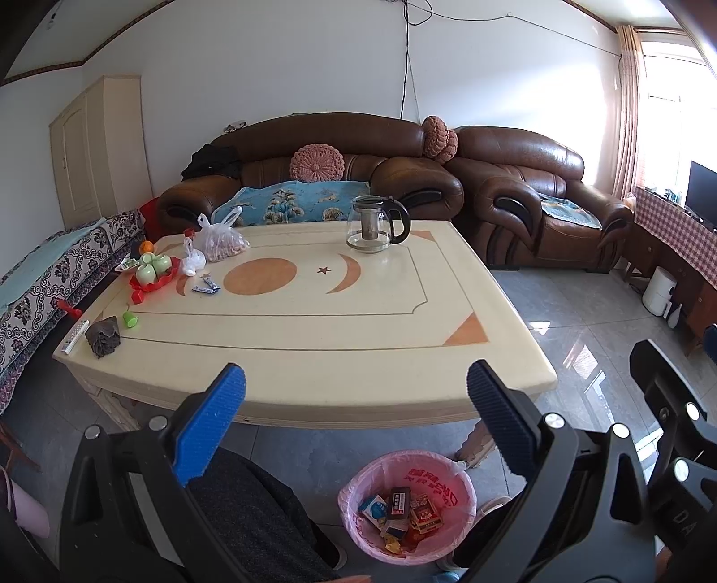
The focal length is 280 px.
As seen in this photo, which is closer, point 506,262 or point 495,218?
point 495,218

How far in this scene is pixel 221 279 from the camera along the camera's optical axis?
2.320 ft

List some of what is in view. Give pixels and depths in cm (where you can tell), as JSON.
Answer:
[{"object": "crumpled dark wrapper", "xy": [104, 342]}, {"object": "cream table", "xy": [314, 332], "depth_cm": 53.4}, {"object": "glass teapot", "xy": [375, 224]}, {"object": "pink bag", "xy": [407, 502], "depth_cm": 50.5}, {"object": "small green cap", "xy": [130, 319], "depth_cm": 52.7}, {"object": "small white bag", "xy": [192, 260], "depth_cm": 70.9}]

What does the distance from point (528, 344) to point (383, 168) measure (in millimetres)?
1393

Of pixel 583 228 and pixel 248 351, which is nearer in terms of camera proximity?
pixel 248 351

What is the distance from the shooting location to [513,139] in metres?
1.703

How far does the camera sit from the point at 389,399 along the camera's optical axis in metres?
0.403

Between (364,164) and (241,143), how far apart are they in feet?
3.142

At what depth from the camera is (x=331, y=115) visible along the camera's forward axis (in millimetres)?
1721

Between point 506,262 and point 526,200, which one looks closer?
point 526,200

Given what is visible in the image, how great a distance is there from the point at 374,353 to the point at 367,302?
15.4cm

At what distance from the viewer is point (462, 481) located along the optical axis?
0.426 m

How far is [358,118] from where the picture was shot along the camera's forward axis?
172.0 centimetres

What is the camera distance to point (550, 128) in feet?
5.853

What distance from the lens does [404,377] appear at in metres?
0.437

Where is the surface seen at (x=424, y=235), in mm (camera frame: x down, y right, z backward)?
(-182, 226, -920)

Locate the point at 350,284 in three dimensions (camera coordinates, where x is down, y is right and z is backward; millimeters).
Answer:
(-10, -21, -673)

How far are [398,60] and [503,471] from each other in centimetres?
255.9
